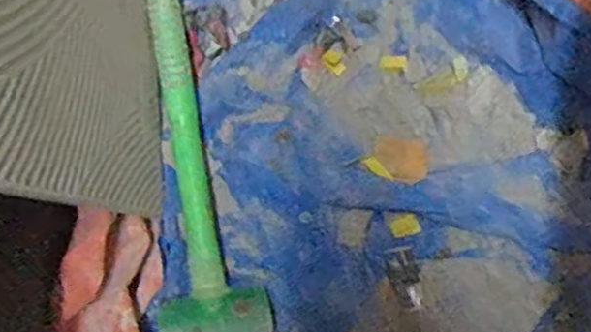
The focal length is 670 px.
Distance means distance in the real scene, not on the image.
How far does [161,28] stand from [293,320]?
0.960ft

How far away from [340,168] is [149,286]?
0.21 m

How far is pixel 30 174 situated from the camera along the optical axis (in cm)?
39.9

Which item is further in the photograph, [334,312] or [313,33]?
[313,33]

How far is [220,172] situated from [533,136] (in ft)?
1.00

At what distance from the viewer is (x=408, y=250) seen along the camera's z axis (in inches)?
24.70

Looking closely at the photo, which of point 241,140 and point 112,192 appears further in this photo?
point 241,140

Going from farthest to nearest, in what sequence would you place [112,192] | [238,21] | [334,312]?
[238,21]
[334,312]
[112,192]

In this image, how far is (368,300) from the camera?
2.005ft

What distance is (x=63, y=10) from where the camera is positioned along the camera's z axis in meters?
0.47

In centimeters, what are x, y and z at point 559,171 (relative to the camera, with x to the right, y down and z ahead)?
(25.2, 0.6, 64.8)

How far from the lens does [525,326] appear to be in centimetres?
61.8

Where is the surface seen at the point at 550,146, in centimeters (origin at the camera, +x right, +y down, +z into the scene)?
(24.5, -1.8, 65.1)

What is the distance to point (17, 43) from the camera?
1.313 ft

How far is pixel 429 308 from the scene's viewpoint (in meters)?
0.62

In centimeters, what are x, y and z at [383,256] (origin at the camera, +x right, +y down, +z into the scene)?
(8.1, 8.5, 62.4)

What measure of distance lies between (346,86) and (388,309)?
0.716 ft

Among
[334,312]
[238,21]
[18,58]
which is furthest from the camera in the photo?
[238,21]

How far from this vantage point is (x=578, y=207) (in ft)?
2.11

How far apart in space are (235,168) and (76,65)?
0.666ft

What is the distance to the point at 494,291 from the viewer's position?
62.4cm

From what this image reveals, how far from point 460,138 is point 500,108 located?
50 mm

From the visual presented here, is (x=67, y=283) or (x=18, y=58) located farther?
(x=67, y=283)
